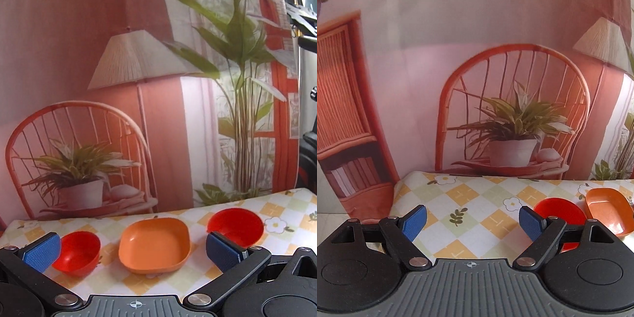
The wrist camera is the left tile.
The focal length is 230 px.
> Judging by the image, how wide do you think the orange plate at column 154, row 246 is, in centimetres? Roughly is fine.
15
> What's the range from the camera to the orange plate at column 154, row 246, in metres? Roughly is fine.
0.48
